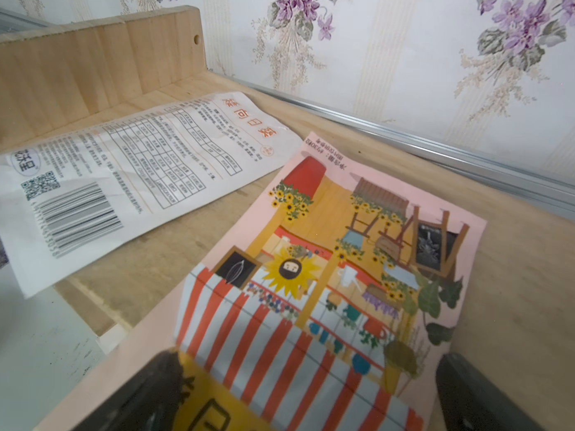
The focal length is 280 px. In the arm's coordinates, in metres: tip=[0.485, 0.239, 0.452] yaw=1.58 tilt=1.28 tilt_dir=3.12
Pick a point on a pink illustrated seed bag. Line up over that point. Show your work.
Pink illustrated seed bag: at (333, 272)
Where the gripper would land: (301, 380)
Offset right in the picture ≈ 0.016 m
Offset up in the picture ≈ 0.049 m
Picture right, in the arm's axes = (cos(yaw), sin(yaw)) = (cos(1.58), sin(1.58)) = (-0.009, 1.000)
Picture up, in the arm's axes = (-sin(yaw), cos(yaw)) = (-1.000, -0.009)
Move = offset right × picture right + offset up × picture up = 0.016 × (-0.009, 1.000) + 0.049 × (-1.000, -0.009) = (-0.049, 0.016) m
Target = tip + move = (0.485, 0.239) + (-0.049, 0.016) = (0.436, 0.255) m
Distance to move = √((-0.049)² + 0.016²) = 0.052 m
Lined up already (within 0.02 m)? 0.052 ≥ 0.02, so no
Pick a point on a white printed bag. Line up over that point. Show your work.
White printed bag: at (127, 181)
Where the gripper would land: (301, 380)
Offset right in the picture ≈ -0.103 m
Offset up in the picture ≈ 0.092 m
Picture right, in the arm's axes = (cos(yaw), sin(yaw)) = (cos(1.58), sin(1.58)) = (-0.009, 1.000)
Picture up, in the arm's axes = (-sin(yaw), cos(yaw)) = (-1.000, -0.009)
Move = offset right × picture right + offset up × picture up = -0.103 × (-0.009, 1.000) + 0.092 × (-1.000, -0.009) = (-0.091, -0.104) m
Target = tip + move = (0.485, 0.239) + (-0.091, -0.104) = (0.394, 0.135) m
Distance to move = √((-0.091)² + (-0.104)²) = 0.138 m
Lined up already (within 0.02 m)? 0.138 ≥ 0.02, so no
